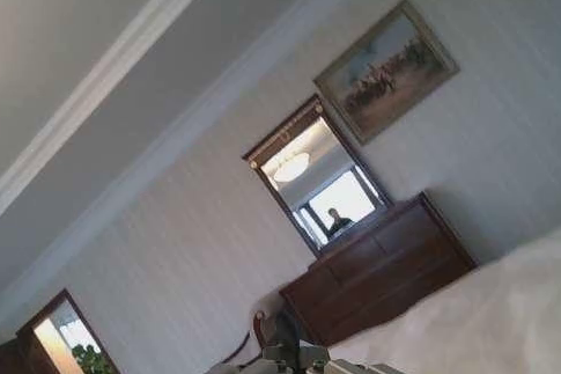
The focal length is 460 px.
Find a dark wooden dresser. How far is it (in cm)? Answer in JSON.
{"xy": [408, 255], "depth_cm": 282.7}
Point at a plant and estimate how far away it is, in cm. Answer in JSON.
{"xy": [95, 365], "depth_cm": 502.1}
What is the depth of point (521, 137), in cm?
291.2
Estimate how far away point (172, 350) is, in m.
4.153
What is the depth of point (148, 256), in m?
4.083
